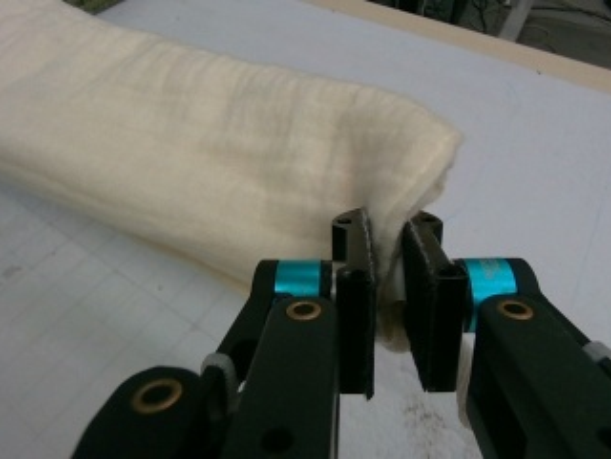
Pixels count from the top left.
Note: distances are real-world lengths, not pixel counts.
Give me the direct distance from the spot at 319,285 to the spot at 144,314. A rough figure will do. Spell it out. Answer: one hundred fifty-eight millimetres
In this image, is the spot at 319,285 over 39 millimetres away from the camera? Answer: yep
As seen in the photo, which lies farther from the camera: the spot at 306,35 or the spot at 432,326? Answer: the spot at 306,35
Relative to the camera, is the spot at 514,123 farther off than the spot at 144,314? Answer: yep
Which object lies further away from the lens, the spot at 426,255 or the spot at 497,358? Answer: the spot at 426,255
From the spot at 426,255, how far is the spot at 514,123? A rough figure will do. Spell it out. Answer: two hundred forty-nine millimetres
